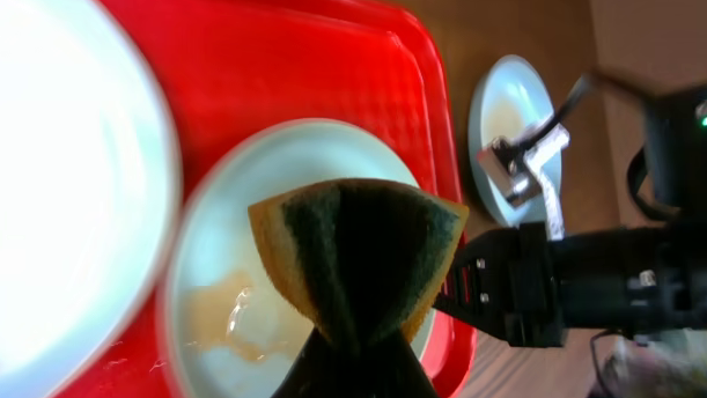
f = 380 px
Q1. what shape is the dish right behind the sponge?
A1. It's round.

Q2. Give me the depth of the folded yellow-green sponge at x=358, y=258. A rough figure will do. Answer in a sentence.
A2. I'd say 8cm.

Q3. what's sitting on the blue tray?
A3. The tray is red, not blue, and it has white dishes on it.

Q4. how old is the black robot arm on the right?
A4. Can't tell its age from a photo.

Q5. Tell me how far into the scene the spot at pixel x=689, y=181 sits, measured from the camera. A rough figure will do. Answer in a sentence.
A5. It's roughly 17cm from the lens.

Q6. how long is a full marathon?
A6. About 42.2 km

